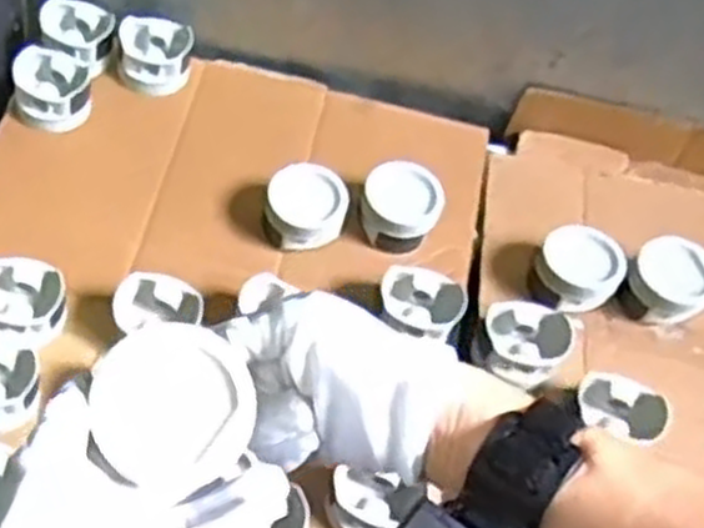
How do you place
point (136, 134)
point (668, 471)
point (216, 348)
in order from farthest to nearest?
point (136, 134), point (216, 348), point (668, 471)

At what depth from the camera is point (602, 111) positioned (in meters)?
1.08

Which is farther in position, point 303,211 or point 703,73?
point 703,73

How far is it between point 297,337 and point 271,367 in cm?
4.2

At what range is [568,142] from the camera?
108.4cm

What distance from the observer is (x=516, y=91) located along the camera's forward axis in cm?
107.0

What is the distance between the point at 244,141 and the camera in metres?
1.01

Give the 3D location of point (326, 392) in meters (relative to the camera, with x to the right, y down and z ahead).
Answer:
(-0.013, 0.059, 0.447)

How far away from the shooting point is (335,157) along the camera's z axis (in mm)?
1020

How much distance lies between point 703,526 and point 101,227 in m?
0.66

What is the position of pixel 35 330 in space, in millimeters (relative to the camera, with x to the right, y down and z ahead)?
(-271, 56, 802)

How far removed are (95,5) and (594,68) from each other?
511mm

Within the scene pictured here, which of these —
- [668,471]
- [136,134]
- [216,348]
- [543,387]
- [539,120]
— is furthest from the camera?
[539,120]

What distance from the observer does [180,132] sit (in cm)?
100.4

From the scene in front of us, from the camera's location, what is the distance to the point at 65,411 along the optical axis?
1.367 ft

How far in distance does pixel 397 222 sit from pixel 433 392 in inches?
19.94

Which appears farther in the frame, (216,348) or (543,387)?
(543,387)

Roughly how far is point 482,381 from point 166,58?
2.161ft

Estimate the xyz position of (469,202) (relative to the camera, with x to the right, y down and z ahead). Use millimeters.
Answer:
(111, -59, 1009)

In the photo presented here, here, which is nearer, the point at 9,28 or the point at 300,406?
the point at 300,406

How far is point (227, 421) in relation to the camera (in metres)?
0.44

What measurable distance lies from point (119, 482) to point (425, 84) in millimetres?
745

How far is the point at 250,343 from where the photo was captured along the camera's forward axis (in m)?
0.46
